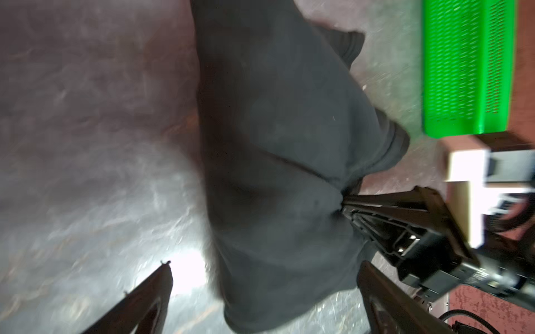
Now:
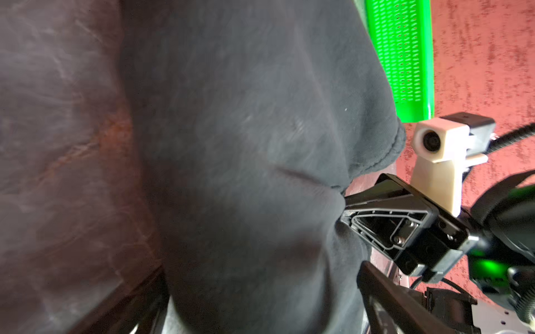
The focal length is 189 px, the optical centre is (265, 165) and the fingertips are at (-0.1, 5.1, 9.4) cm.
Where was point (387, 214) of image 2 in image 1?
[387, 220]
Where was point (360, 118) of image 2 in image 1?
[349, 125]
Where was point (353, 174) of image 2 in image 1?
[350, 170]
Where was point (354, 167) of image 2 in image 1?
[350, 164]
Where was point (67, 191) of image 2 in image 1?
[170, 146]
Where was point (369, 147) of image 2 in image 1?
[360, 149]
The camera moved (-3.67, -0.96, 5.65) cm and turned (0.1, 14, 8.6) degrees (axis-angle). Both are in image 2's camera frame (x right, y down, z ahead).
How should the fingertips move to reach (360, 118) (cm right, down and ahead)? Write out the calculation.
In image 1: (349, 125)
Lens distortion: small
Corrected for the turn = (349, 125) rotated by (-0.1, -14, -8.6) degrees = (292, 120)
Shift in x = 292 - 360 = -68 px
Pixels from centre = 292 - 265 = 27 px
Depth = (focal length * move right - pixels from centre * move ahead) / shift = (189 * (-3.67) - 27 * 5.65) / (-68) = (-693.63 - 152.55) / (-68) = -846.18 / (-68) = 12.4 cm
Right of the camera = (x - centre x) * depth / focal length = (360 - 265) * 12.4 / 189 = 6.2 cm
Down from the camera = (y - centre y) * depth / focal length = (118 - 165) * 12.4 / 189 = -3.1 cm
Offset = (right, down, depth) - fingertips = (6.2, -3.1, 12.4) - (-0.1, 5.1, 9.4) = (6.3, -8.2, 3.0) cm
Would the fingertips close on that exact spot? no
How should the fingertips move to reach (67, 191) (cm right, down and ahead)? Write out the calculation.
In image 1: (170, 146)
Lens distortion: small
Corrected for the turn = (170, 146) rotated by (-0.1, -14, -8.6) degrees = (100, 164)
Shift in x = 100 - 67 = 33 px
Pixels from centre = 100 - 265 = -165 px
Depth = (focal length * move right - pixels from centre * move ahead) / shift = (189 * (-3.67) - (-165) * 5.65) / 33 = (-693.63 - (-932.25)) / 33 = 238.62 / 33 = 7.2 cm
Right of the camera = (x - centre x) * depth / focal length = (67 - 265) * 7.2 / 189 = -7.5 cm
Down from the camera = (y - centre y) * depth / focal length = (191 - 165) * 7.2 / 189 = 1.0 cm
Offset = (right, down, depth) - fingertips = (-7.5, 1.0, 7.2) - (-0.1, 5.1, 9.4) = (-7.4, -4.1, -2.2) cm
Would the fingertips close on that exact spot? no
